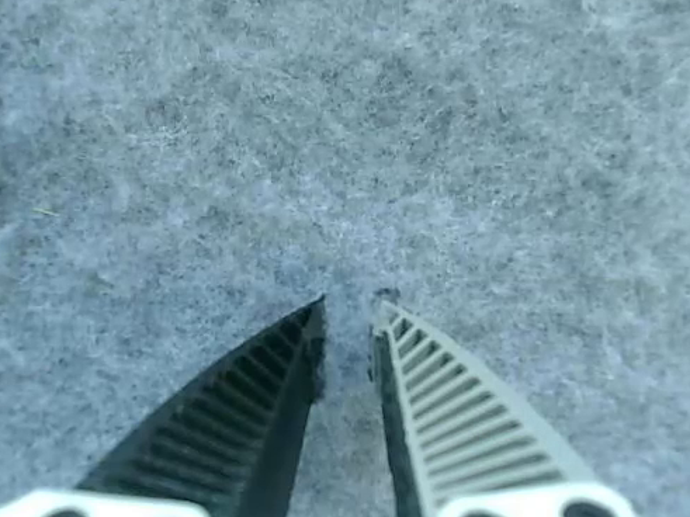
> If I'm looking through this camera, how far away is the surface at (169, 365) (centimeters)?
approximately 13.9 centimeters
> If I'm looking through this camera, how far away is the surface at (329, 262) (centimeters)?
approximately 13.5 centimeters
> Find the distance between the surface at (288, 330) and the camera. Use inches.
approximately 4.8 inches
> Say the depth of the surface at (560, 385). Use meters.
approximately 0.130 meters
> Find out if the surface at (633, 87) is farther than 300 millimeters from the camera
no
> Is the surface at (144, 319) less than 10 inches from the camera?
yes
